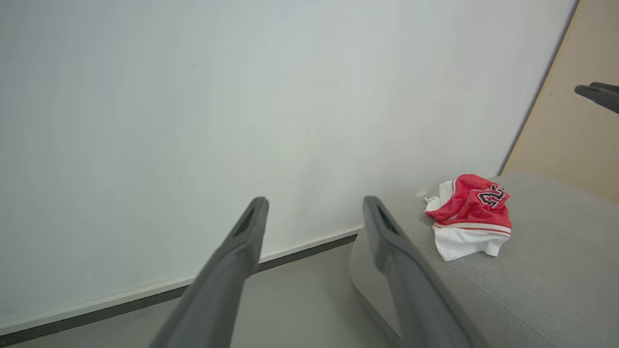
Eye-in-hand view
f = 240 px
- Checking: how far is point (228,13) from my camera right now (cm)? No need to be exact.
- 44 centimeters
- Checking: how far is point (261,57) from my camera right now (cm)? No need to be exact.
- 51 centimeters
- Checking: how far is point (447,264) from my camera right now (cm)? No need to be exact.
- 47 centimeters
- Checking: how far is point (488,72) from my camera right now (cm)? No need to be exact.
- 95 centimeters
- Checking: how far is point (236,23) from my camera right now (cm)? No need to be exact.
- 46 centimeters
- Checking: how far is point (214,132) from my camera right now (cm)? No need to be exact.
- 53 centimeters
